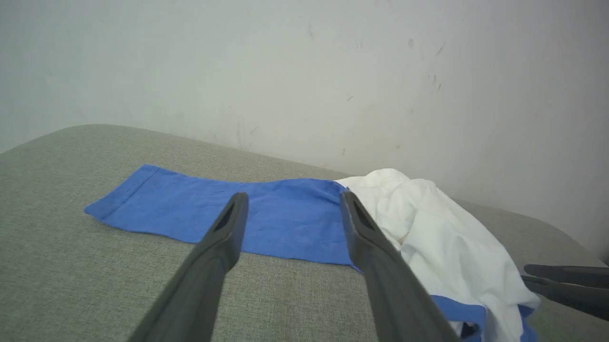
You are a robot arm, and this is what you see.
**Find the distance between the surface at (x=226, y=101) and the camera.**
55.1 centimeters

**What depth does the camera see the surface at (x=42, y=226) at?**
20.9 centimeters

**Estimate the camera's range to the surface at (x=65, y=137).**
36.6 centimeters

